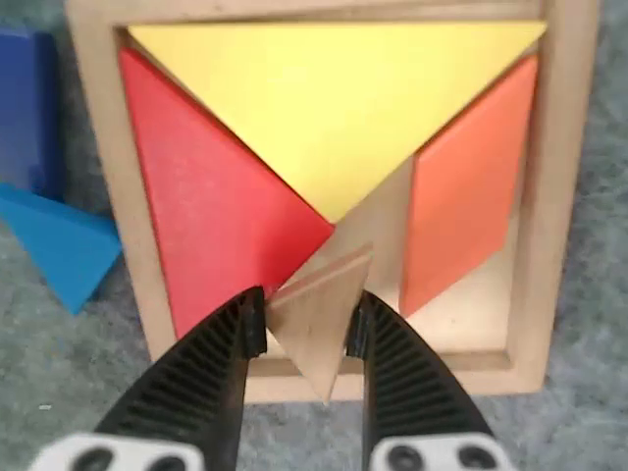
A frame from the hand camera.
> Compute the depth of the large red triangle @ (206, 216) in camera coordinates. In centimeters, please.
About 12.9 cm.
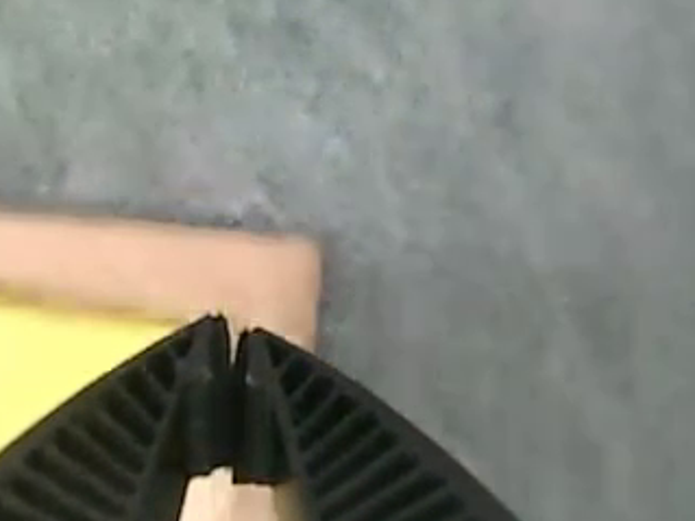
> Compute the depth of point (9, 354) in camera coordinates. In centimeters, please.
About 15.1 cm.
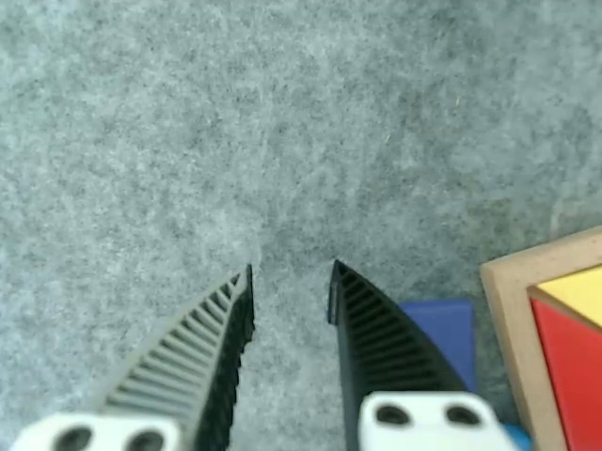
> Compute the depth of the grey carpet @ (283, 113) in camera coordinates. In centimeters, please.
About 13.8 cm.
